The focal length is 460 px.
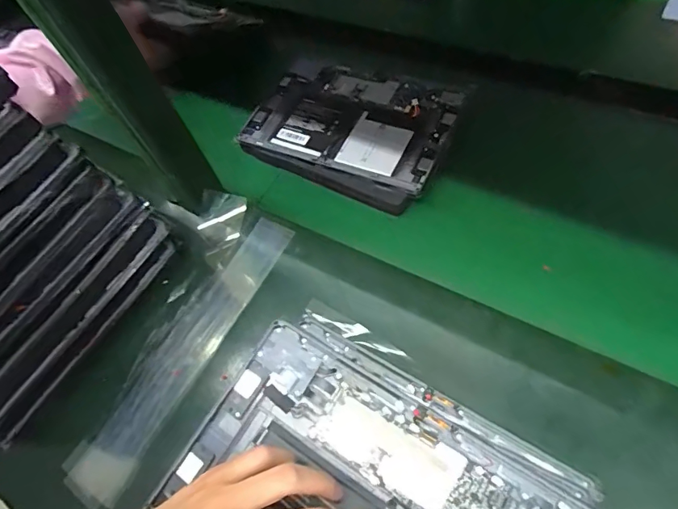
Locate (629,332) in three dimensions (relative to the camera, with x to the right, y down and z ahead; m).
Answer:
(0.264, 0.071, 0.415)

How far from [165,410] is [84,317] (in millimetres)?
126

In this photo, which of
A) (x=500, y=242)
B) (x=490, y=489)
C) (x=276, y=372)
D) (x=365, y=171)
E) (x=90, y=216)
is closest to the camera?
(x=490, y=489)

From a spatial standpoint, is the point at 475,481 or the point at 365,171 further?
the point at 365,171

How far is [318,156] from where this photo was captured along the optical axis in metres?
0.554

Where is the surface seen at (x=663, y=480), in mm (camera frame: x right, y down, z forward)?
(260, 181, 365)

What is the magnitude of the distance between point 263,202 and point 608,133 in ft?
1.496

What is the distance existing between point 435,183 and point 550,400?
0.793 feet

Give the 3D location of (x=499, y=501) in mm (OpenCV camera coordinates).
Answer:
(97, 149, 275)

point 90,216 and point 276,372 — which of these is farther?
point 90,216

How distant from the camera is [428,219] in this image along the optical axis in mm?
499

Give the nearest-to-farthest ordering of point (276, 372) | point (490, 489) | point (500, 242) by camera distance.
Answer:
point (490, 489) < point (276, 372) < point (500, 242)

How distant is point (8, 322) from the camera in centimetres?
40.3

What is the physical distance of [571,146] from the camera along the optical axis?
0.613 m

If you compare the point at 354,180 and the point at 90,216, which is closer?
the point at 90,216

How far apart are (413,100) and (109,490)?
0.531 meters

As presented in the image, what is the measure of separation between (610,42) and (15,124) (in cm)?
95.1

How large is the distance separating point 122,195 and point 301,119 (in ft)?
0.826

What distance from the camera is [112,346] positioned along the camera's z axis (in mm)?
504

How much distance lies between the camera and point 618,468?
0.372 meters

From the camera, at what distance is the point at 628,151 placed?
1.988ft

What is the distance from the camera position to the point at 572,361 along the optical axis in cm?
41.1

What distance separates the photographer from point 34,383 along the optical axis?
1.476 feet
